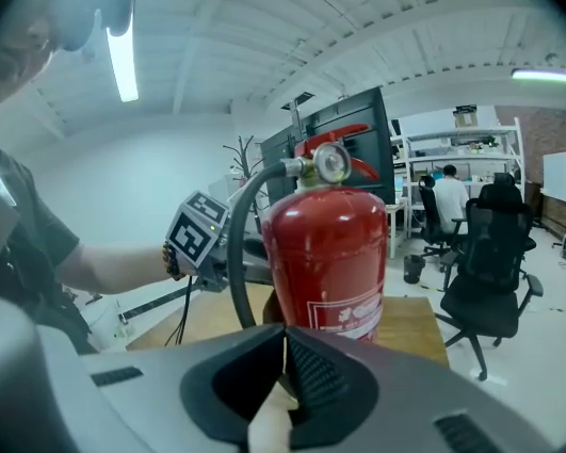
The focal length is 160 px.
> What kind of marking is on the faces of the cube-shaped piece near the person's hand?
They have black and white square marker patterns.
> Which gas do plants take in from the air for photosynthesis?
Plants take in carbon dioxide for photosynthesis.
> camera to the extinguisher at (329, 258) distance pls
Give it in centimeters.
11.2 cm.
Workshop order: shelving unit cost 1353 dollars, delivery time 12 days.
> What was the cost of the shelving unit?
1353 dollars
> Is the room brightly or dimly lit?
The room is brightly lit.
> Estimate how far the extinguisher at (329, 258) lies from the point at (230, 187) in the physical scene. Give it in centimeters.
192.2 cm.
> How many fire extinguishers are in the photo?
There is one fire extinguisher.
